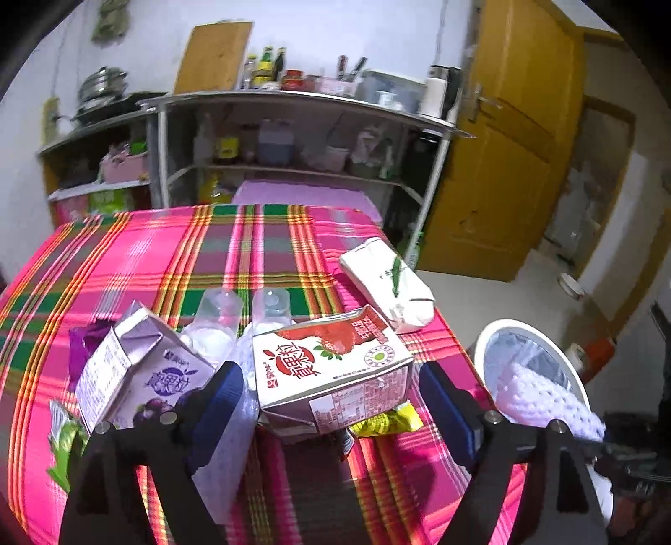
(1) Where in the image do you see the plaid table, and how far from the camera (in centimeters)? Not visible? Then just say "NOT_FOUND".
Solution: (168,252), 25.4 centimeters
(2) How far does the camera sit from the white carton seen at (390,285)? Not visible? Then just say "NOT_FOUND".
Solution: 22.5 centimeters
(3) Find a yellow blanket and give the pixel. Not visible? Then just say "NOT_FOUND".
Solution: NOT_FOUND
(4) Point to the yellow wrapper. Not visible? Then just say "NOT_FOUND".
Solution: (386,421)
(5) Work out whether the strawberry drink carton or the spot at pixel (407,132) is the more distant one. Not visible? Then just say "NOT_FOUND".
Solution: The spot at pixel (407,132)
